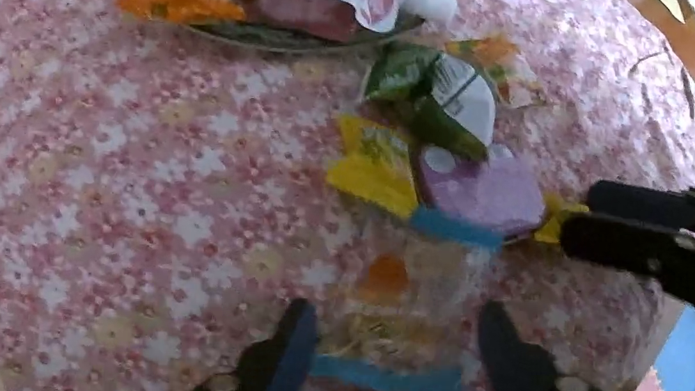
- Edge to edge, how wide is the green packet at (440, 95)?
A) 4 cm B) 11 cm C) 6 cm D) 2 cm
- A
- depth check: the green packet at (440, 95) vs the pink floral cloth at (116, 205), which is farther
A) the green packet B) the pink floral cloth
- A
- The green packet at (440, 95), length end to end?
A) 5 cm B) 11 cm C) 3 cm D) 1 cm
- A
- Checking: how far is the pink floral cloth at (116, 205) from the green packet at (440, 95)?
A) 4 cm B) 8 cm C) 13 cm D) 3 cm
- C
